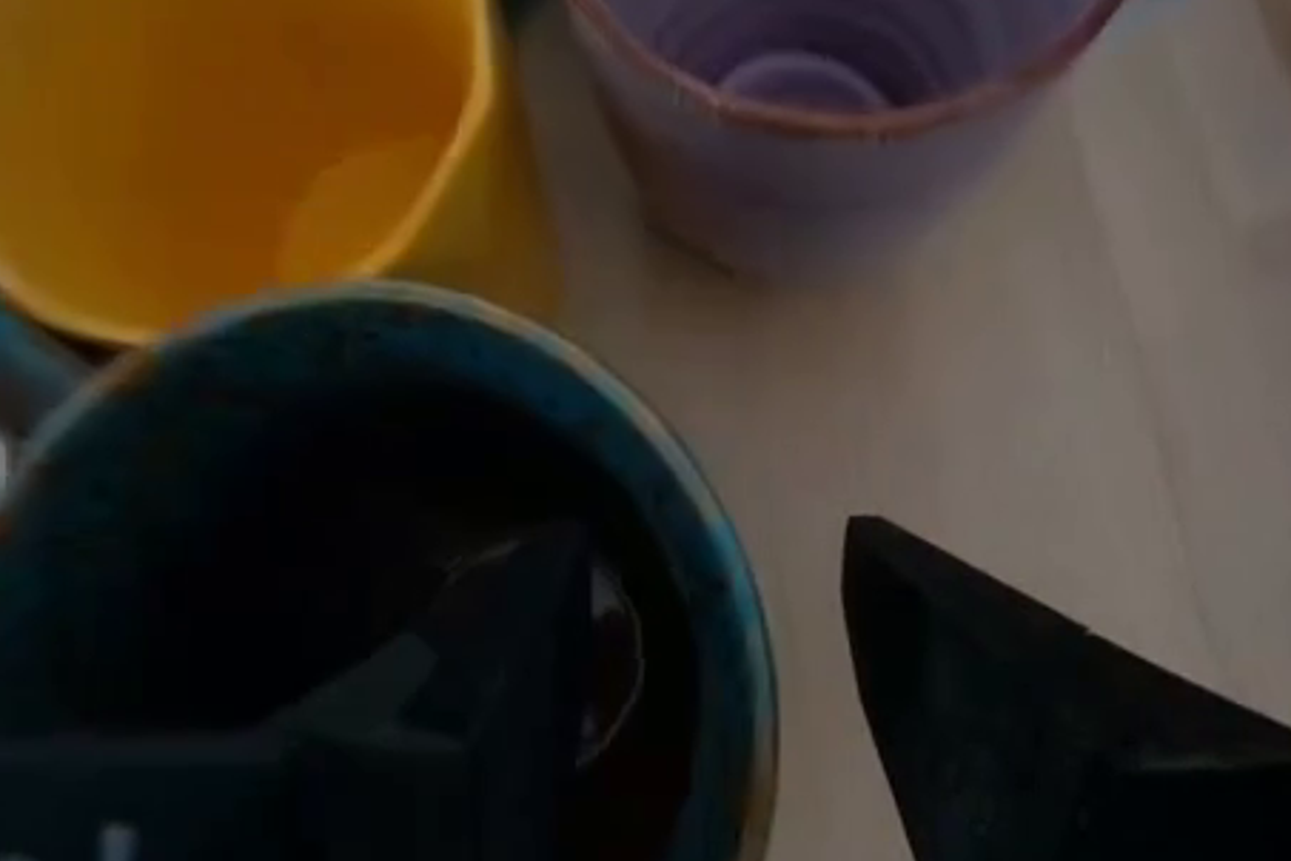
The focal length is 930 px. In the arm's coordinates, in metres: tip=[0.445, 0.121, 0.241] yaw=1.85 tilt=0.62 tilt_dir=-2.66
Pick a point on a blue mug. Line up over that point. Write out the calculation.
Blue mug: at (363, 406)
Where the gripper would land: (762, 603)
Offset right in the image ≈ -0.052 m
Offset up in the image ≈ 0.024 m
Image right, in the arm's axes = (cos(yaw), sin(yaw)) = (cos(1.85), sin(1.85)) = (-0.276, 0.961)
Image up, in the arm's axes = (-sin(yaw), cos(yaw)) = (-0.961, -0.276)
Move = offset right * image right + offset up * image up = -0.052 * (-0.276, 0.961) + 0.024 * (-0.961, -0.276) = (-0.009, -0.057) m
Goal = tip + move = (0.445, 0.121) + (-0.009, -0.057) = (0.436, 0.064) m
Length of the move = sqrt((-0.009)^2 + (-0.057)^2) = 0.058 m
Lined up already (within 0.02 m)? 0.058 >= 0.02, so no
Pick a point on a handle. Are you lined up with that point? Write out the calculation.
Handle: at (1, 366)
Where the gripper would land: (762, 603)
Offset right in the image ≈ -0.103 m
Offset up in the image ≈ 0.029 m
Image right, in the arm's axes = (cos(yaw), sin(yaw)) = (cos(1.85), sin(1.85)) = (-0.276, 0.961)
Image up, in the arm's axes = (-sin(yaw), cos(yaw)) = (-0.961, -0.276)
Move = offset right * image right + offset up * image up = -0.103 * (-0.276, 0.961) + 0.029 * (-0.961, -0.276) = (0.001, -0.107) m
Goal = tip + move = (0.445, 0.121) + (0.001, -0.107) = (0.446, 0.014) m
Length of the move = sqrt(0.001^2 + (-0.107)^2) = 0.107 m
Lined up (within 0.02 m)? 0.107 >= 0.02, so no
